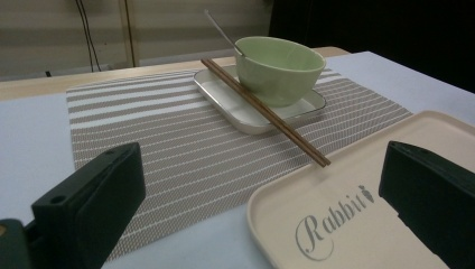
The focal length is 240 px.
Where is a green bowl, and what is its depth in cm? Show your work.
Pixel: (279, 68)
Endpoints: (238, 71), (320, 71)
Span in the image = 320 - 238 = 82 px
Real span ≈ 10.0 cm
Distance = focal length · real span / span in the image = 240 · 10.0 / 82 = 29.3 cm
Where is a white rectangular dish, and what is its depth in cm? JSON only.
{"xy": [324, 223], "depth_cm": 19.7}
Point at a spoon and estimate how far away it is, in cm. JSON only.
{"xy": [241, 53], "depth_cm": 28.4}
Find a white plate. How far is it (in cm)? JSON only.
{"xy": [212, 83], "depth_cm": 36.0}
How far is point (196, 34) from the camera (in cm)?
153.6
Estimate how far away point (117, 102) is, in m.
0.296
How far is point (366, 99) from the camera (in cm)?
40.1
